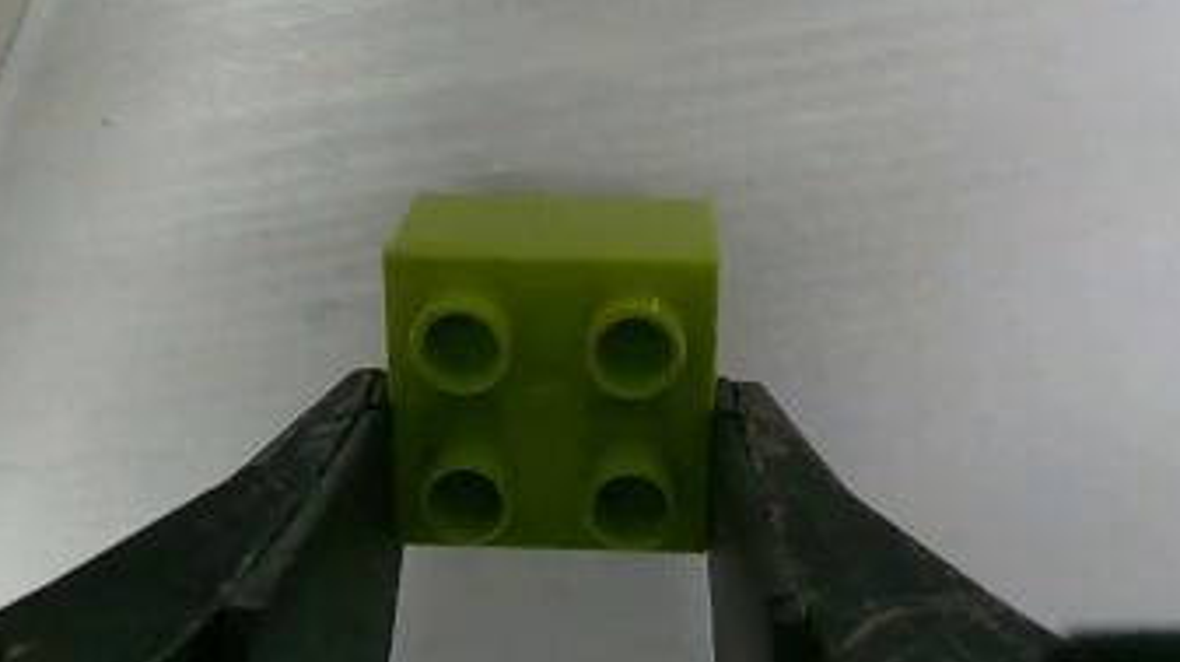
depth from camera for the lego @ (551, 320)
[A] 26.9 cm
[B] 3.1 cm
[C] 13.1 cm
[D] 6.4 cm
[C] 13.1 cm

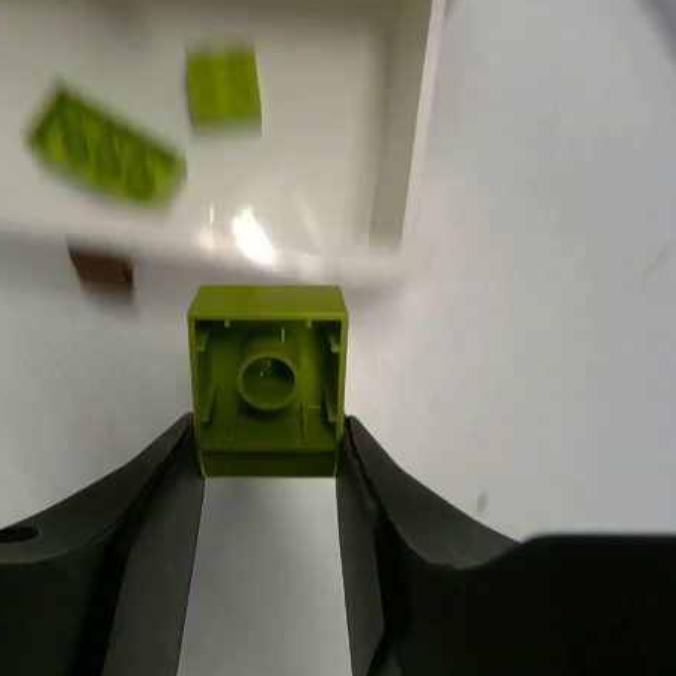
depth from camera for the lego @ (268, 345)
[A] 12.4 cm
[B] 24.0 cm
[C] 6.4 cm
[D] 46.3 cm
[A] 12.4 cm

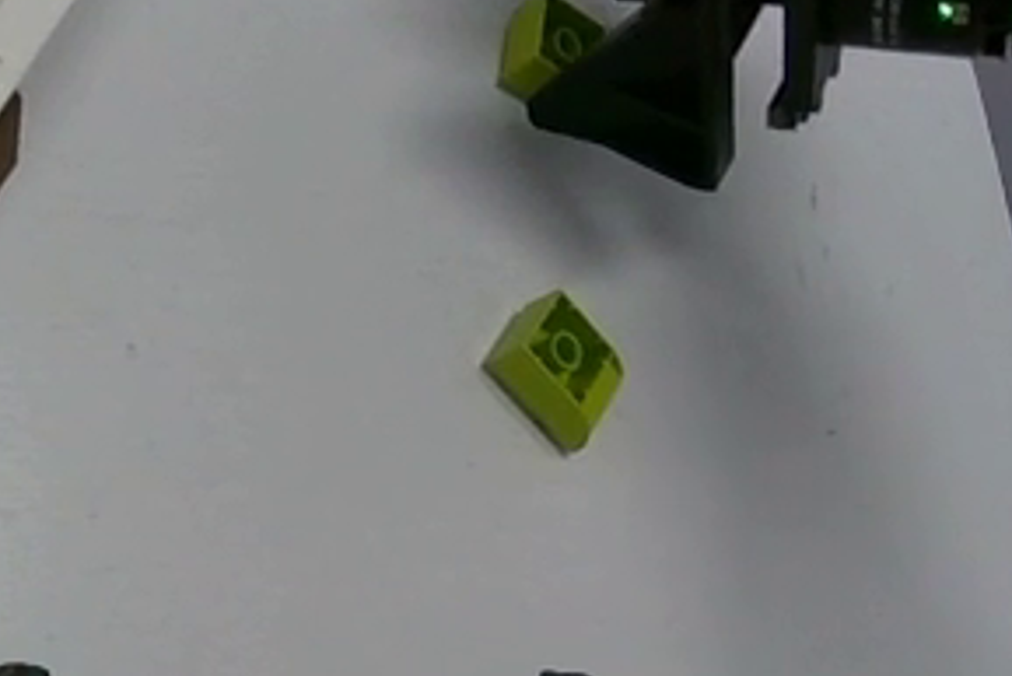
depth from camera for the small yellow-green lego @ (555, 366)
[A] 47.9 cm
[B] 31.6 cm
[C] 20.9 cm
[A] 47.9 cm

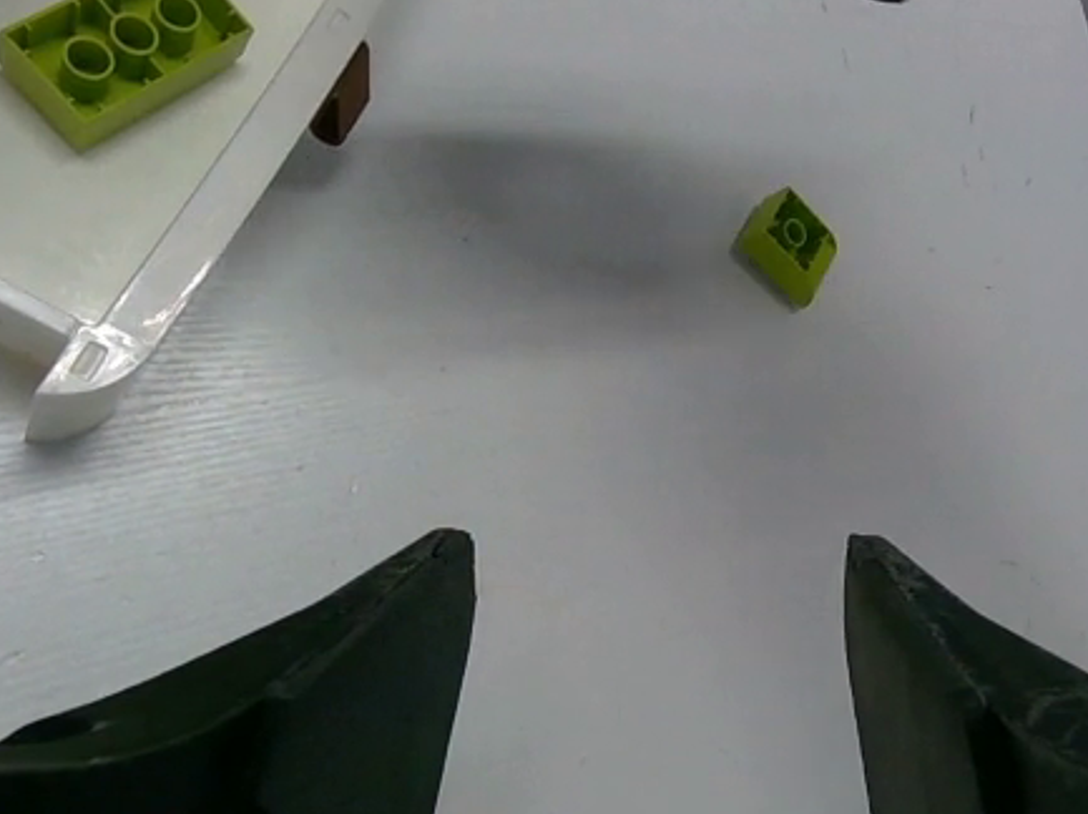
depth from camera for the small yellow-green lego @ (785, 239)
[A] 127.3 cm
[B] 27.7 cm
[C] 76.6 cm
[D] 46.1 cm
[D] 46.1 cm

